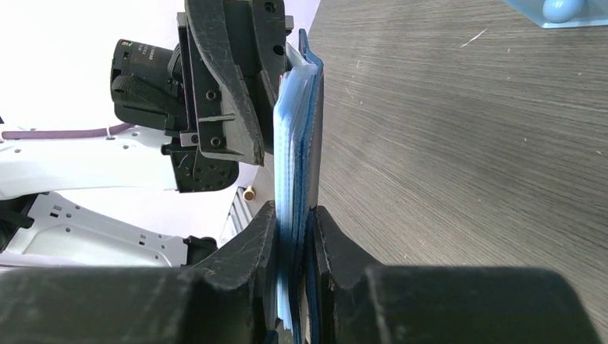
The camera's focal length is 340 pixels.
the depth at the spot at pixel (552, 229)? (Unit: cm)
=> around 20.6 cm
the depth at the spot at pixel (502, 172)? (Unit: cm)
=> around 24.3 cm
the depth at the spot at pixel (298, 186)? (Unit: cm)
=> around 10.6 cm
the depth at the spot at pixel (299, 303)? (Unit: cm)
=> around 11.5 cm
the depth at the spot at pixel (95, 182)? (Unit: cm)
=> around 33.2 cm
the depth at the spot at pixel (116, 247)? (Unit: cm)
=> around 41.6 cm
